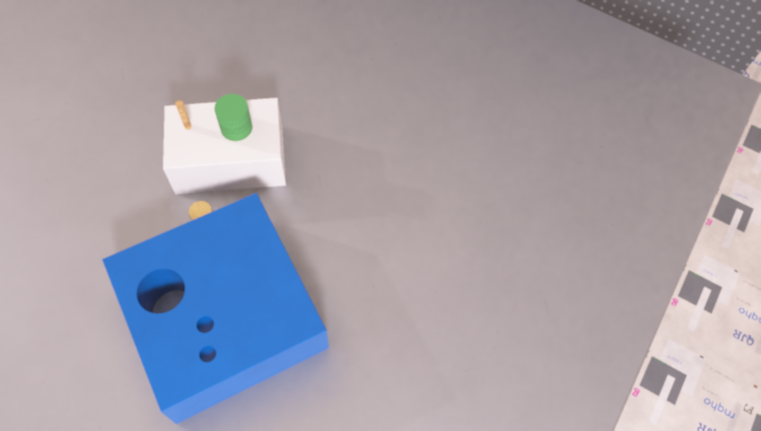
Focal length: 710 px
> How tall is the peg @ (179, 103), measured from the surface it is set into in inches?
~1.3 in
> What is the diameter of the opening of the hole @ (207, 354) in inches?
~0.5 in
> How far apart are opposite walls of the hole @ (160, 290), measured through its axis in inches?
~1.3 in
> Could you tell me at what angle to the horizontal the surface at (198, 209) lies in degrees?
~0 deg
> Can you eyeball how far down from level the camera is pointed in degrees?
~64 deg
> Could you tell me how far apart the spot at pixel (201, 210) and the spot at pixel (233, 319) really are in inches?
~4.8 in
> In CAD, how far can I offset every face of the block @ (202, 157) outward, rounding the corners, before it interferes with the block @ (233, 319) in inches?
~1.1 in
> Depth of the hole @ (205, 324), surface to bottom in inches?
~0.3 in
